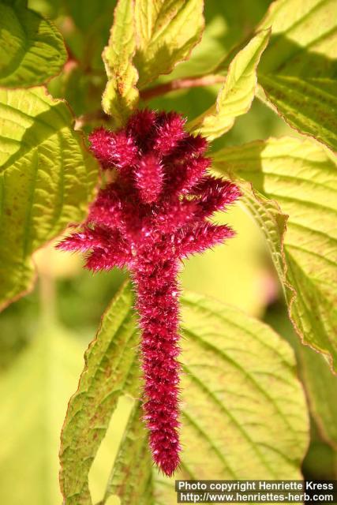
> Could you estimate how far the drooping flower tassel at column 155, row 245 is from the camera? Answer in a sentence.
Judging by eye, the drooping flower tassel at column 155, row 245 is 11.4 inches from the camera.
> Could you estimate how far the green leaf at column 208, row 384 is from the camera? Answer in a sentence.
Judging by eye, the green leaf at column 208, row 384 is 14.6 inches from the camera.
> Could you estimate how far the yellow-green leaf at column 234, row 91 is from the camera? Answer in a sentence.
Judging by eye, the yellow-green leaf at column 234, row 91 is 11.6 inches from the camera.
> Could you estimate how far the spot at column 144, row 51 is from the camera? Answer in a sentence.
Judging by eye, the spot at column 144, row 51 is 12.5 inches from the camera.
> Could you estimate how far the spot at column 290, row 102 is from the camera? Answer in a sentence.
Judging by eye, the spot at column 290, row 102 is 13.1 inches from the camera.
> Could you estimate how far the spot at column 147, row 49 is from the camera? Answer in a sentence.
Judging by eye, the spot at column 147, row 49 is 12.5 inches from the camera.
